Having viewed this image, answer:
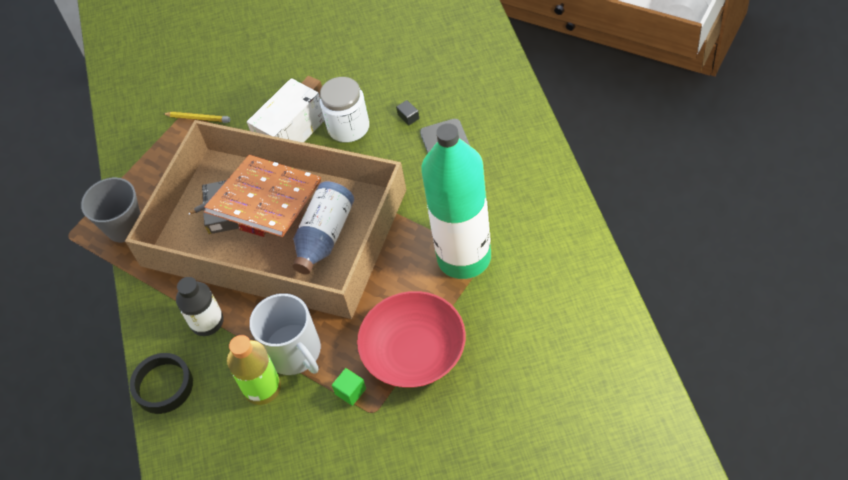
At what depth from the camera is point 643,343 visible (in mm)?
1576

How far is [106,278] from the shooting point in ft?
9.236

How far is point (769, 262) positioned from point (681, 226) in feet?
0.770

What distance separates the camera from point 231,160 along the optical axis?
1.854 m

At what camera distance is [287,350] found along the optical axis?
5.069ft

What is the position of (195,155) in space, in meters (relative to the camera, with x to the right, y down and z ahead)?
(-0.398, -0.147, 1.836)

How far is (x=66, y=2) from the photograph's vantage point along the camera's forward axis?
2.951 meters

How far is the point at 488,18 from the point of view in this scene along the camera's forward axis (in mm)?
1989

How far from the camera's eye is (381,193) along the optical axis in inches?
70.02

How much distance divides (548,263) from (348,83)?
1.525ft

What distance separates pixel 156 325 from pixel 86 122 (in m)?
1.642

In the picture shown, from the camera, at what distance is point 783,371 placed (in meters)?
2.464

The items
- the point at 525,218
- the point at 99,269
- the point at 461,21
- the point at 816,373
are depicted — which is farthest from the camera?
the point at 99,269

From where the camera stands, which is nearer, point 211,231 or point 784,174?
point 211,231

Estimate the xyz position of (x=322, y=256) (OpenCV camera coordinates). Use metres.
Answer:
(-0.162, 0.026, 1.683)

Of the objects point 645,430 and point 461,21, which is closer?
point 645,430

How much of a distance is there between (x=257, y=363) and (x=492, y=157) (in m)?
0.561
